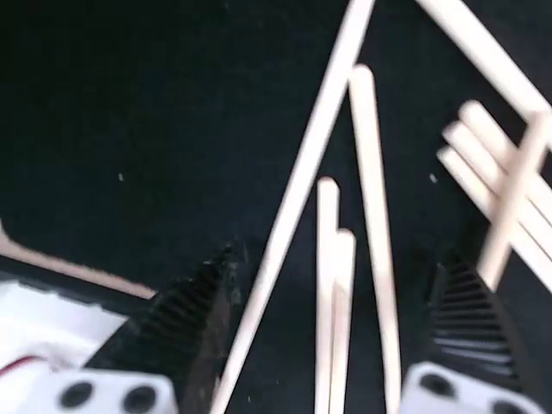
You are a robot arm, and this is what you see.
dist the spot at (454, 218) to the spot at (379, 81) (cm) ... 4.9
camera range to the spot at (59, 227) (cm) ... 13.1
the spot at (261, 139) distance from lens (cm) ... 11.3
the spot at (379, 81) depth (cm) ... 10.3
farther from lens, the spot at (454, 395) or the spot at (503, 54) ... spot at (503, 54)
